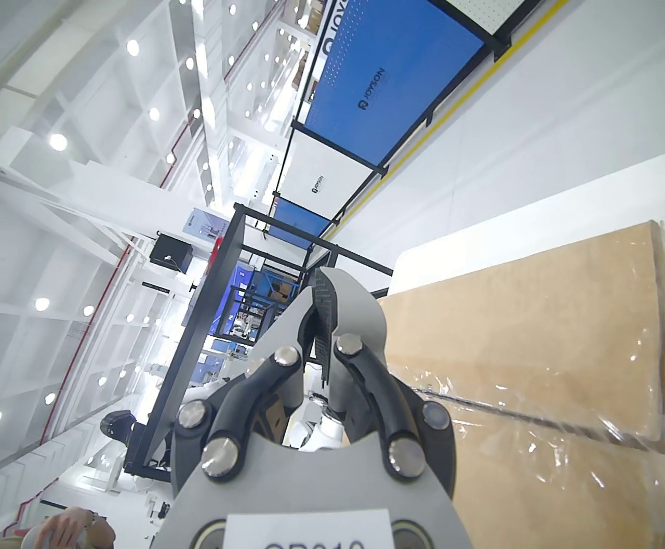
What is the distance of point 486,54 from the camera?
5.304 ft

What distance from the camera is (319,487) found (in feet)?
0.194

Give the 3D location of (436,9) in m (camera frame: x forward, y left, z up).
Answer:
(1.476, -0.726, 1.724)

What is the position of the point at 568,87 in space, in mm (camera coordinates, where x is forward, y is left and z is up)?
(1013, -1113, 849)

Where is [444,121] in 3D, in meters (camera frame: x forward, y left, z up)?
(1.943, -0.961, 1.209)

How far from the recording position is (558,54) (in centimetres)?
110.5

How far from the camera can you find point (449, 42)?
1627mm

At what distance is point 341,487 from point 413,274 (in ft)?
2.019

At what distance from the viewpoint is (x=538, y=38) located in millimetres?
1258

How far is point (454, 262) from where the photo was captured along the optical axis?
1.680 ft

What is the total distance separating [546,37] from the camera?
1.201m

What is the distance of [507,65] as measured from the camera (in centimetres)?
145.1

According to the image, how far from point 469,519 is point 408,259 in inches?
20.50

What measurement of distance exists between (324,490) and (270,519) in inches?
0.53

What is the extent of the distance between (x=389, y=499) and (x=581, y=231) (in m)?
0.409

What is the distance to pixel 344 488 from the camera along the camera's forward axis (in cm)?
5.9
